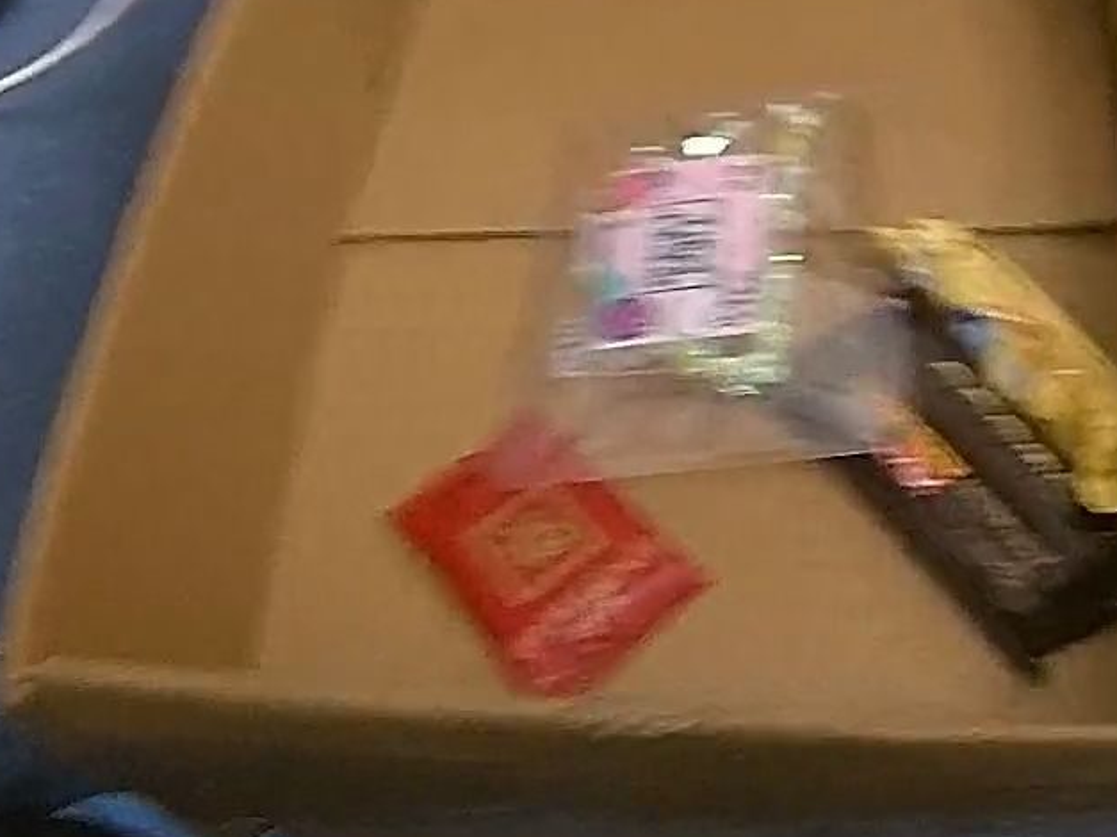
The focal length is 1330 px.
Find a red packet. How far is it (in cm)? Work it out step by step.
Location: (553, 554)
Edges: (468, 620), (616, 491)
Apparent size = √((616 - 468)² + (620 - 491)²) = 196 px
Real size ≈ 5.4 cm
Depth = focal length · real size / apparent size = 1330 · 5.4 / 196 = 36.6 cm
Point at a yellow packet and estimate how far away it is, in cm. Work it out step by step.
Location: (1043, 349)
Edges: (998, 394), (1082, 326)
Apparent size = √((1082 - 998)² + (394 - 326)²) = 108 px
Real size ≈ 3.0 cm
Depth = focal length · real size / apparent size = 1330 · 3.0 / 108 = 36.9 cm
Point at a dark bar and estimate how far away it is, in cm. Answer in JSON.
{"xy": [1007, 510], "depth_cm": 33.8}
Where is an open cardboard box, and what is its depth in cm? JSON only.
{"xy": [205, 162], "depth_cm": 33.8}
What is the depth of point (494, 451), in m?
0.38
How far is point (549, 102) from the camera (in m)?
0.45
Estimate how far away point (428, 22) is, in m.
0.47
